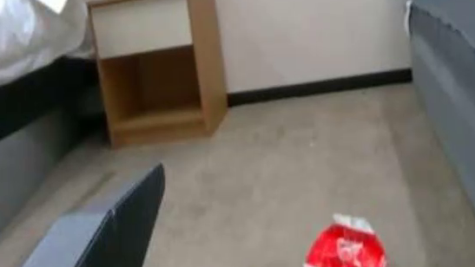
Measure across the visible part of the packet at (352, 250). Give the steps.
True size ≈ 15.0 cm
Opposite edges: (315, 238), (387, 262)
Size in the image = √((387 − 315)² + (262 − 238)²) = 76 px
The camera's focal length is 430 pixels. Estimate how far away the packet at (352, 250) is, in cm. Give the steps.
Distance = focal length × true size / size in the image = 430 × 15.0 / 76 = 84.9 cm
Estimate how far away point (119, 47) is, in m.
1.574
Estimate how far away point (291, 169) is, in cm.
127.8
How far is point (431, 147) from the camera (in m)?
1.260
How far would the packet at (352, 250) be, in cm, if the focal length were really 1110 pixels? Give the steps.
Distance = focal length × true size / size in the image = 1110 × 15.0 / 76 = 219.1 cm
